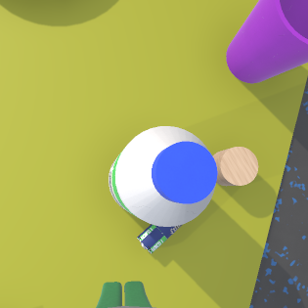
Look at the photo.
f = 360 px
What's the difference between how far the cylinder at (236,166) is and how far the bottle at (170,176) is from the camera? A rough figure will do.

13 centimeters

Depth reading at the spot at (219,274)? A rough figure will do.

32 centimeters

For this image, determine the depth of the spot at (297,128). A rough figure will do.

35 centimeters

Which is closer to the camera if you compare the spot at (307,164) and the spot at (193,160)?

the spot at (193,160)

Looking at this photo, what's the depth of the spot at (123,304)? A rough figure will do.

30 centimeters

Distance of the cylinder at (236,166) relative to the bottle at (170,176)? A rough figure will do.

14 centimeters

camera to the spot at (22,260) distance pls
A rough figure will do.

29 centimeters

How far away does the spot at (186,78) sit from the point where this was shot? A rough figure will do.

33 centimeters

